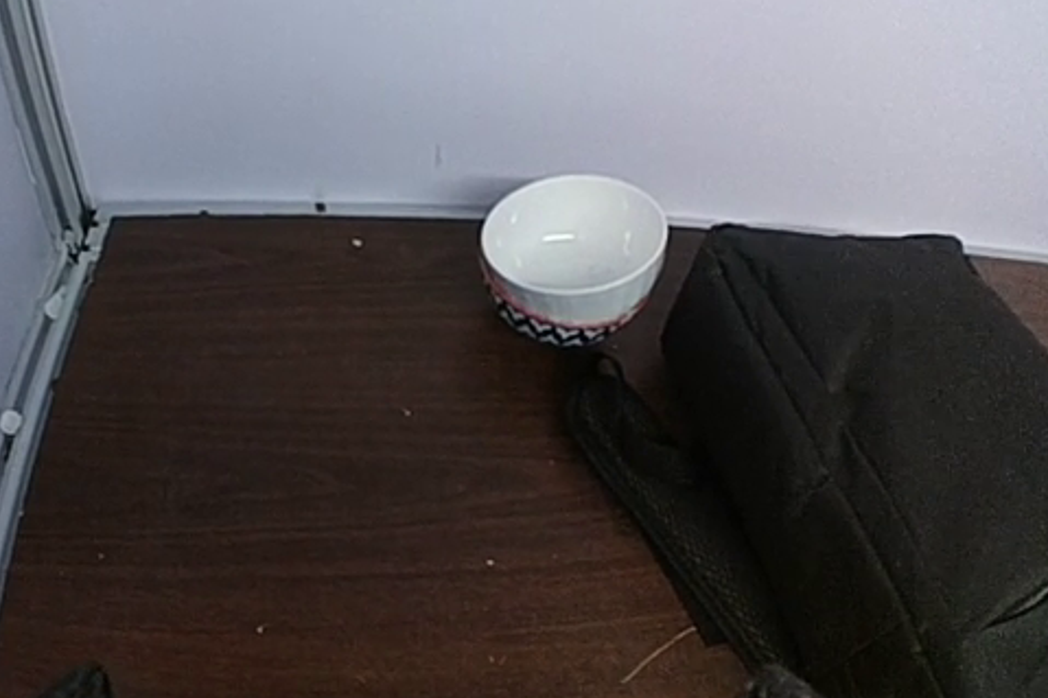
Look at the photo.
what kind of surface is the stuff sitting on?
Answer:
dark brown wood-grain surface
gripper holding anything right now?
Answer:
no, nothing visible in its grip
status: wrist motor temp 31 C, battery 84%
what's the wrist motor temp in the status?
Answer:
31 C
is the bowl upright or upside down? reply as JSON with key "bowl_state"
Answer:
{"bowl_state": "upright"}
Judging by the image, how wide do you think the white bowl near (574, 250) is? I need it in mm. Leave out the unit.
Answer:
113
